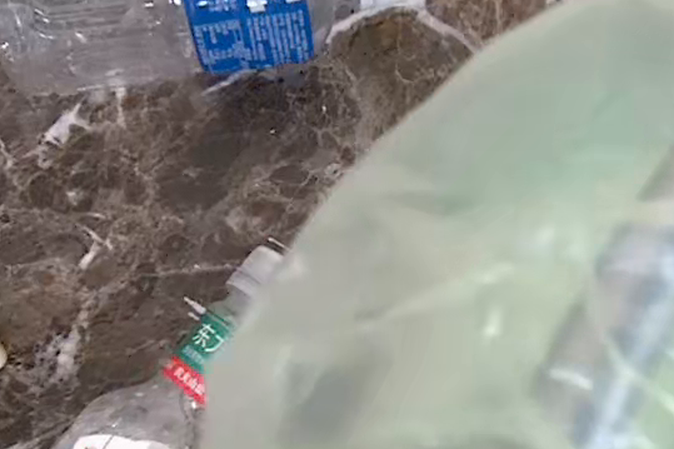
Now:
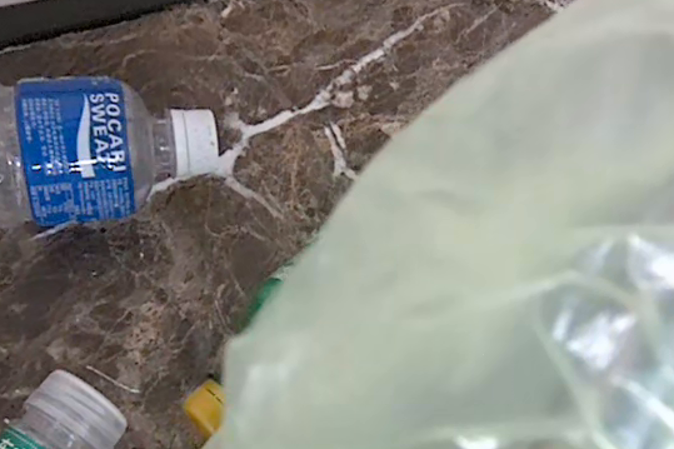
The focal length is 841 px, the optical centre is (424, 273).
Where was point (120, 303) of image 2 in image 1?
[302, 165]
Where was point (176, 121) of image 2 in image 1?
out of view
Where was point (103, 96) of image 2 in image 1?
out of view
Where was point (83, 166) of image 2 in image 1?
out of view
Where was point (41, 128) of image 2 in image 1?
out of view
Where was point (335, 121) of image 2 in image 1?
out of view
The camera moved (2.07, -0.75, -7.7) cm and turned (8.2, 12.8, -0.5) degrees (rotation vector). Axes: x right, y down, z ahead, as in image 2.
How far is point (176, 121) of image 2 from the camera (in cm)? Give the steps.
Match in image 1: out of view, so can't triangulate
Estimated depth ≈ 40.9 cm
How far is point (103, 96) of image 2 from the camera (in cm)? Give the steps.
Match in image 1: out of view, so can't triangulate
Estimated depth ≈ 38.6 cm
